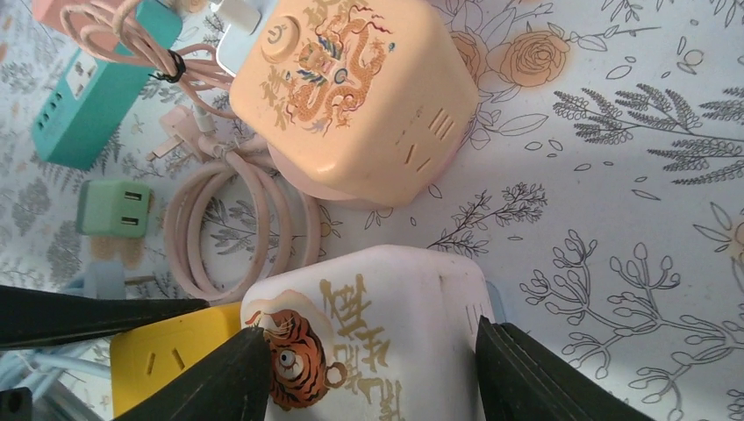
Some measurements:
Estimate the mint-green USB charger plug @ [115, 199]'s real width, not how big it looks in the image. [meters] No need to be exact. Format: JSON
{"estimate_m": 0.05}
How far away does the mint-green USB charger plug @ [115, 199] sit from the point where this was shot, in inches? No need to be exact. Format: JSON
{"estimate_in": 10}
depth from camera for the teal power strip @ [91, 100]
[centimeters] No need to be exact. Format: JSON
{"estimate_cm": 29}
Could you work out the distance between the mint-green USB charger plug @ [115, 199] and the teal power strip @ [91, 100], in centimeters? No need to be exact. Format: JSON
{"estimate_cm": 9}
